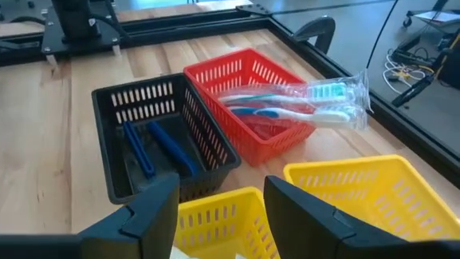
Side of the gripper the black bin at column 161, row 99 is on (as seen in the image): left
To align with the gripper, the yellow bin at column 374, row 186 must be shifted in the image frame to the left.
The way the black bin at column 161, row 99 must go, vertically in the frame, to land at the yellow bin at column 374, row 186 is down.
